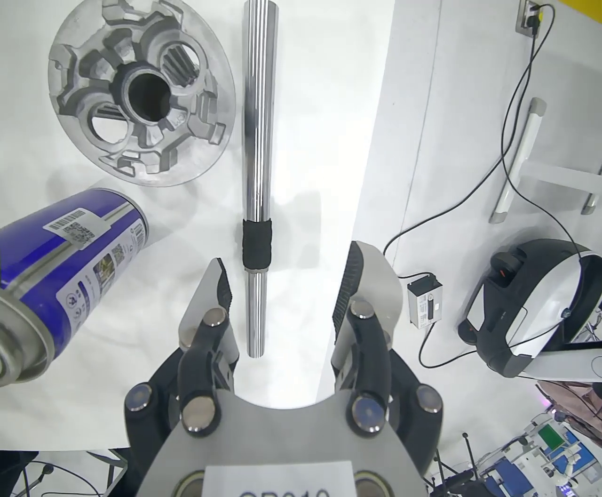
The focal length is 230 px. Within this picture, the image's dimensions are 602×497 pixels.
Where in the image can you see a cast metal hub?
(141,94)

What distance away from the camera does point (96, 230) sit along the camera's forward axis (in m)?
0.102

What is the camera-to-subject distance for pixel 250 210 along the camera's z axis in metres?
0.141

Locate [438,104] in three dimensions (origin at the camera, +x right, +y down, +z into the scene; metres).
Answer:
(0.422, -0.424, 0.651)

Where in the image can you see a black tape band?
[256,244]

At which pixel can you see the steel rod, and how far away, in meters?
(256, 117), 0.119 meters

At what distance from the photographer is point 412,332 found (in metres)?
1.099

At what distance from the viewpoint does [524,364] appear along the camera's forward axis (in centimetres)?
101.1

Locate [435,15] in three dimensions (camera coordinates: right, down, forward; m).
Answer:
(0.370, -0.614, 0.543)

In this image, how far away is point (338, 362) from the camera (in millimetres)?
83

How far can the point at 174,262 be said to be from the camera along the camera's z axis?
0.152 m

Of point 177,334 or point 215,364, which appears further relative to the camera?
point 177,334

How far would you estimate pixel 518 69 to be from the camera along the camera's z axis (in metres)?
0.648

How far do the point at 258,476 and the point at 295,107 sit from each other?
147mm

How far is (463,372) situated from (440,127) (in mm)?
1474

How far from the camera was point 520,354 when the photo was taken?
976mm

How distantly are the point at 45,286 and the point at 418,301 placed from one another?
1.062m

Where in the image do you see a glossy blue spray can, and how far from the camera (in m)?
[69, 244], 0.088 m

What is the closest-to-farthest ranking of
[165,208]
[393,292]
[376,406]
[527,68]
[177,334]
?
1. [376,406]
2. [393,292]
3. [165,208]
4. [177,334]
5. [527,68]

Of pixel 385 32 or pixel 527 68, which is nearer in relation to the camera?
pixel 385 32

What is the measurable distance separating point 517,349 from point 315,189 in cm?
136.3
